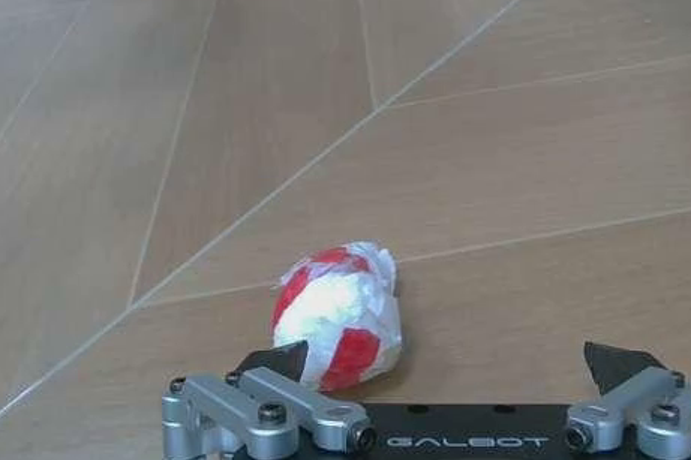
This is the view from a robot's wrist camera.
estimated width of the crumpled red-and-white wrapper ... 5.3 cm
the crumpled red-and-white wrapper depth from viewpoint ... 22.9 cm
